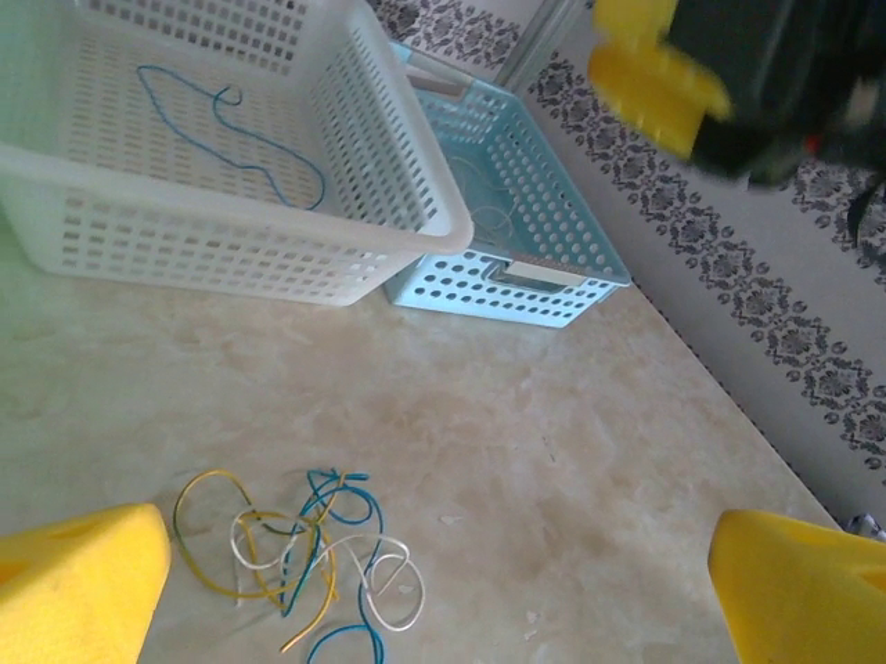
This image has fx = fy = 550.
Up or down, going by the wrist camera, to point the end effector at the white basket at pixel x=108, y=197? Up
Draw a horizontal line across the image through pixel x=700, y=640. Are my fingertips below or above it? Above
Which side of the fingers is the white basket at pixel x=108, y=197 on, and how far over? Left by 13.2 cm
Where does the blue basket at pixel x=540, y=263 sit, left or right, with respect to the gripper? Right
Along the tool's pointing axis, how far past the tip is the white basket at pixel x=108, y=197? 14.9 cm
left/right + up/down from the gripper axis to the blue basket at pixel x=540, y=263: Right by 7.5 cm, then down by 5.6 cm
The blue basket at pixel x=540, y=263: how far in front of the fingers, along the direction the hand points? 31.5 cm
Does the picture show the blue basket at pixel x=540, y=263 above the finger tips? Yes
